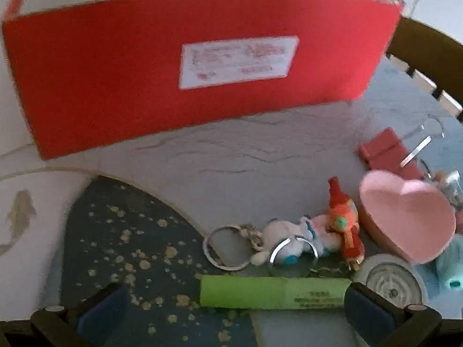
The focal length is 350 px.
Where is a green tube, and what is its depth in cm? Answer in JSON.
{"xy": [220, 291], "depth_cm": 15.9}
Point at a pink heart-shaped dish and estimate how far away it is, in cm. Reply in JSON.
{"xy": [409, 217], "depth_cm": 19.9}
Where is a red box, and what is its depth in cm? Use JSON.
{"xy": [129, 33], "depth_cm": 15.7}
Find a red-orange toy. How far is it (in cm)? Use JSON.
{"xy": [342, 208], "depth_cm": 18.1}
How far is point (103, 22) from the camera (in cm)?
14.5
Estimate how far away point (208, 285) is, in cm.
15.9
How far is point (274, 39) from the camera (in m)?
0.198
